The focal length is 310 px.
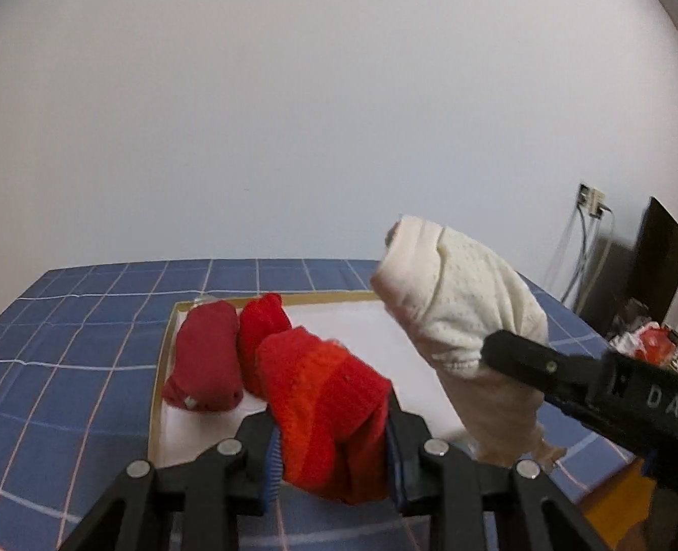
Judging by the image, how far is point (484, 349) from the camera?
14.6cm

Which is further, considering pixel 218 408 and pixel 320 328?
pixel 320 328

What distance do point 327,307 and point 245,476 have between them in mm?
404

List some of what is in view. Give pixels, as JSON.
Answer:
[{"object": "tray", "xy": [163, 370]}]

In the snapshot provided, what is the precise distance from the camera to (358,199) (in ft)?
1.945

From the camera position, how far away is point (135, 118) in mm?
408

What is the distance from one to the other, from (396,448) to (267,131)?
53.3 centimetres

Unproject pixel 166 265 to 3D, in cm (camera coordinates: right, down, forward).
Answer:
(-33.2, -2.6, 53.4)

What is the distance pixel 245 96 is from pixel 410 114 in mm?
303

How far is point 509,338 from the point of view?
0.137 m

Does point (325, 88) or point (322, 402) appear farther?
point (325, 88)

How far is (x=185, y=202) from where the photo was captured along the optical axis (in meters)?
0.511

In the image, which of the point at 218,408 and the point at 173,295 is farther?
the point at 173,295

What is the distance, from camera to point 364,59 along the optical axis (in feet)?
1.513

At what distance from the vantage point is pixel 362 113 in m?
0.515

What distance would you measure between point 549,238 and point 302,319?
2.459ft

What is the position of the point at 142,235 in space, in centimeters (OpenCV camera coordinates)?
(-37.6, -8.7, 51.1)

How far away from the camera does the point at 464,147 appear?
58.7cm
